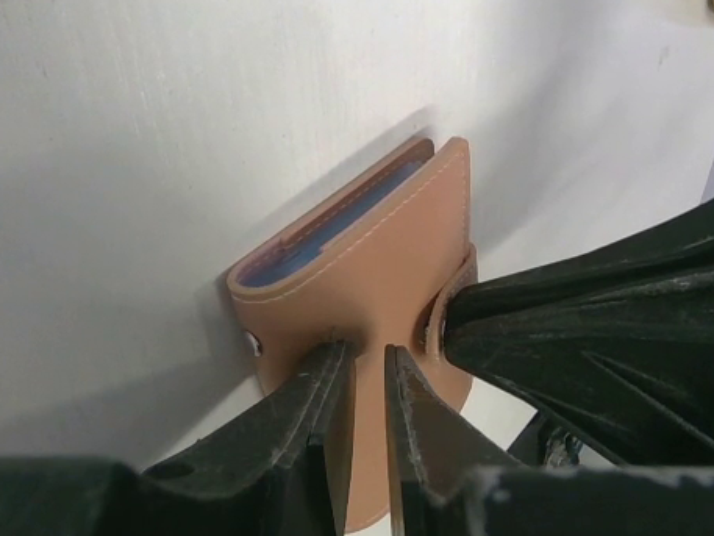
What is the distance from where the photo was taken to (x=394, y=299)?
0.158m

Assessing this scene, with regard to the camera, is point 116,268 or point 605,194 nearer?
point 116,268

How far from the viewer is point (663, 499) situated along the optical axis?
0.104ft

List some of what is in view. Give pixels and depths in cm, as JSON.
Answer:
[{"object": "card holder", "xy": [378, 255], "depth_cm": 14.5}]

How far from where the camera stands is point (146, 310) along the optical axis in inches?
4.72

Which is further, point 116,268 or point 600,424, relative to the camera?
point 600,424

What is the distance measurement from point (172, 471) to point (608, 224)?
339 mm

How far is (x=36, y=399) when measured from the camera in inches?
4.25

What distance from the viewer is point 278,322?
0.134 metres

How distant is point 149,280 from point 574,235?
0.823 feet

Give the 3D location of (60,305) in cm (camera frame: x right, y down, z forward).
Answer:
(-5.0, 0.6, 10.5)

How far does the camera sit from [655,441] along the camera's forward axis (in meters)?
0.168

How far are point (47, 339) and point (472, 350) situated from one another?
108 mm

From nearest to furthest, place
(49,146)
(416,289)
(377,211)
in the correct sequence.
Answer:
1. (49,146)
2. (377,211)
3. (416,289)

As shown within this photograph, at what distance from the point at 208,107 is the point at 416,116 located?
70 millimetres

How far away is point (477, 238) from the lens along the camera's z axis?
22.5 cm

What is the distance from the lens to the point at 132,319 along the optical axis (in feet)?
0.387

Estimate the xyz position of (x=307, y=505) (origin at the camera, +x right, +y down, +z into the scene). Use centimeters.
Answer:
(-0.7, 3.4, 8.8)
